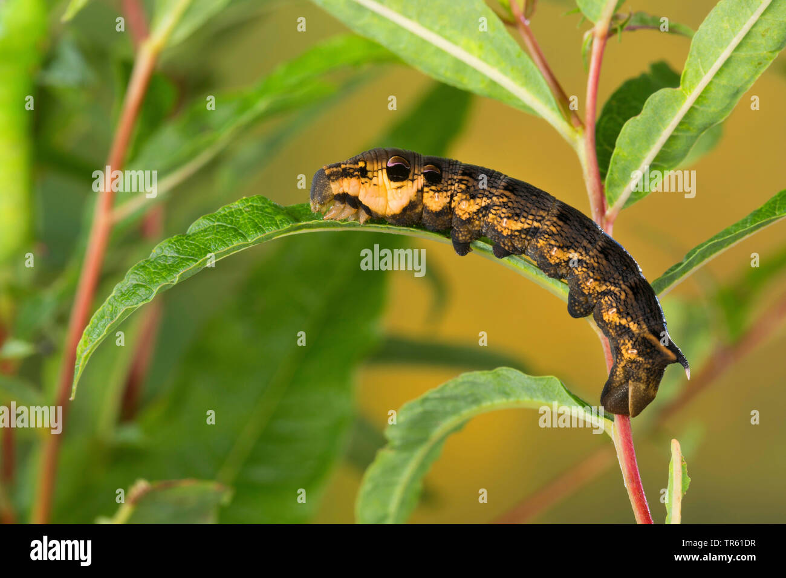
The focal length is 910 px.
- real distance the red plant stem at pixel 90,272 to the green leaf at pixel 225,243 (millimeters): 72
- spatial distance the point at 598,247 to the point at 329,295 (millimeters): 85
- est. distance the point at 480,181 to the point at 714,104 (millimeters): 45
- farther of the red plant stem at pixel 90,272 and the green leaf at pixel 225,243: red plant stem
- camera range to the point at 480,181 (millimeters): 166
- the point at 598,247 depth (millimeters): 154
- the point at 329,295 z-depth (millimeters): 222
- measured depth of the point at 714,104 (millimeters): 134
